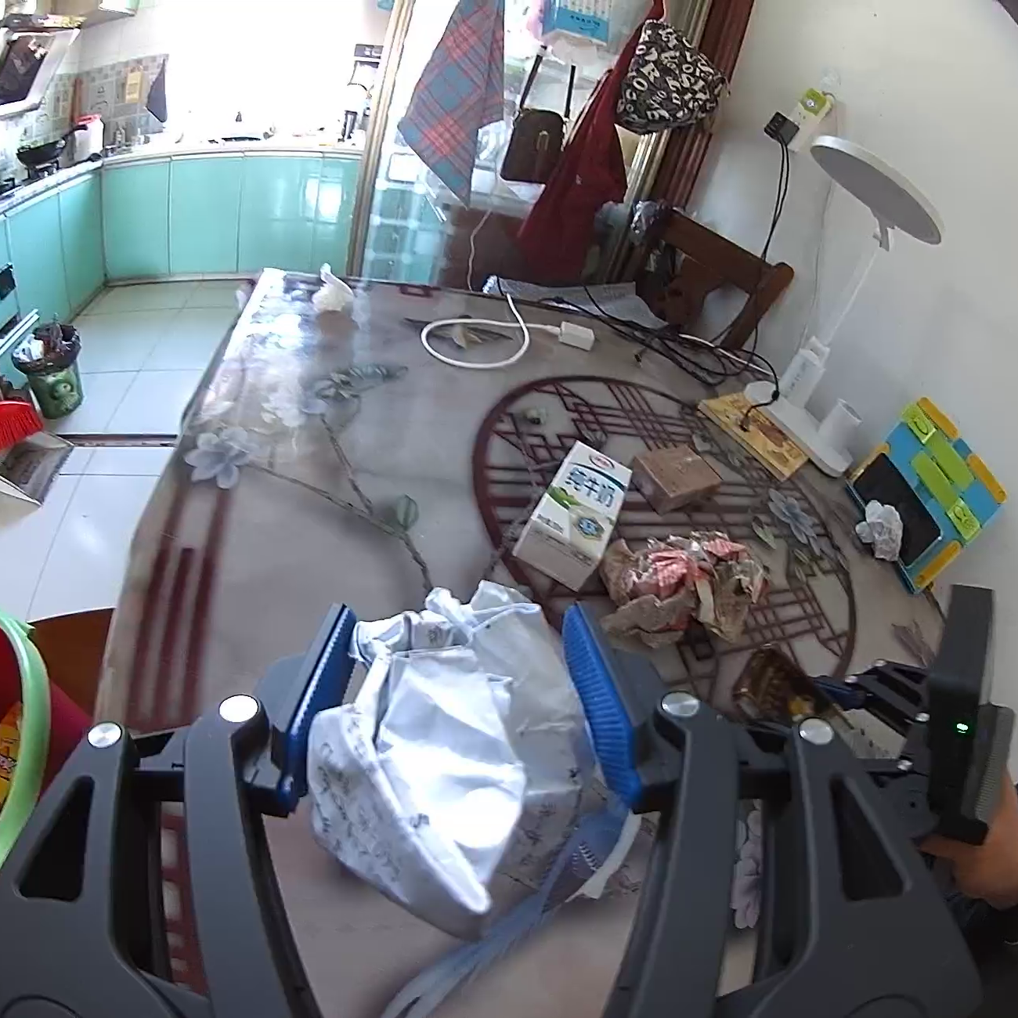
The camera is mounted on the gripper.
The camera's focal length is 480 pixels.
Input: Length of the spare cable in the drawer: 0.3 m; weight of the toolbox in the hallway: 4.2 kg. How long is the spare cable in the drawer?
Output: 0.3 m
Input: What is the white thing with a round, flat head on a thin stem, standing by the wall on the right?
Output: It is a desk lamp.
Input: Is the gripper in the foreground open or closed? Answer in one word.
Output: Open
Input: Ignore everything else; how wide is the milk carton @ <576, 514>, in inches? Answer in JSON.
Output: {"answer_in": 2.1}
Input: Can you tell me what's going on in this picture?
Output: A gripper is reaching around a crumpled white bag on a patterned table scattered with packaging and cables, with a kitchen with turquoise cabinets in the background.
